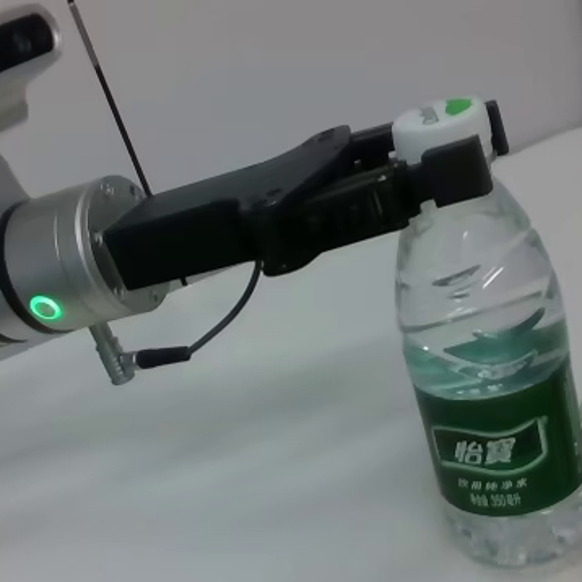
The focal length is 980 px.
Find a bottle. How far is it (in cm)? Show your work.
Position in the image: (480, 309)
Edge pixels: (416, 391), (568, 361)
Span in pixels = sqrt((568 - 416)**2 + (391 - 361)**2) = 155 px
Real span ~ 5.4 cm
Distance from the camera = focal length * real span / span in pixels = 980 * 5.4 / 155 = 34.1 cm
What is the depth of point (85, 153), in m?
0.73
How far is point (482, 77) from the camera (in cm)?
75.7
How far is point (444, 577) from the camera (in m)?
0.41
